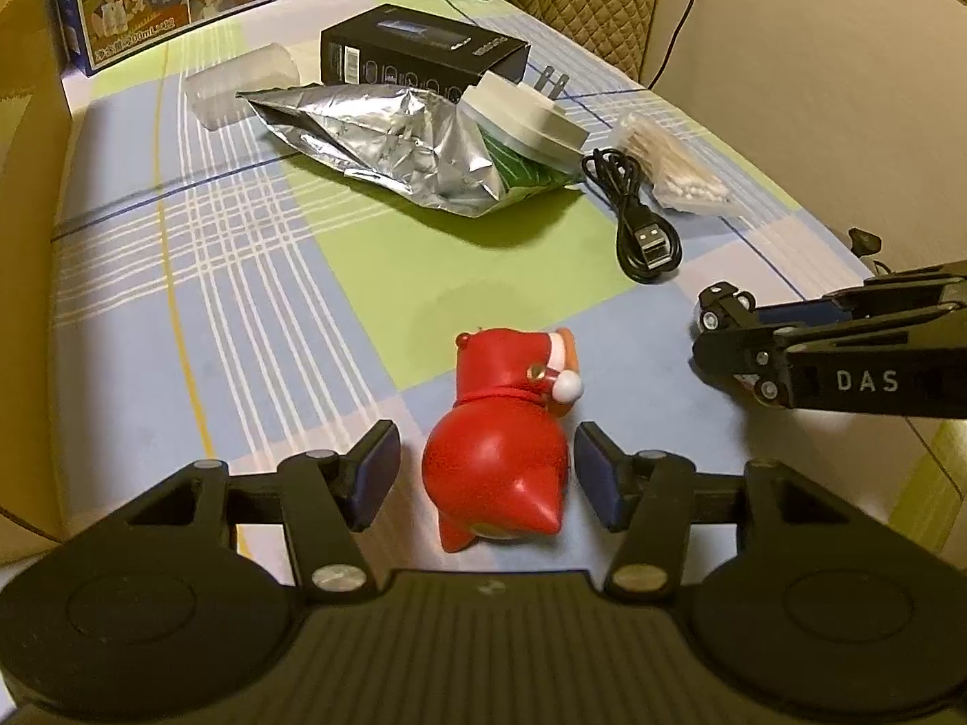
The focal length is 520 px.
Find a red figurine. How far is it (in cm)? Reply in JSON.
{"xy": [498, 456], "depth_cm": 12.7}
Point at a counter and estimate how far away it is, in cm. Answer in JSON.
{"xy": [243, 257], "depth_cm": 22.6}
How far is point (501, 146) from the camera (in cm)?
25.1
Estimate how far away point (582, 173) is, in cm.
30.0
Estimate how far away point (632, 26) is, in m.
0.85
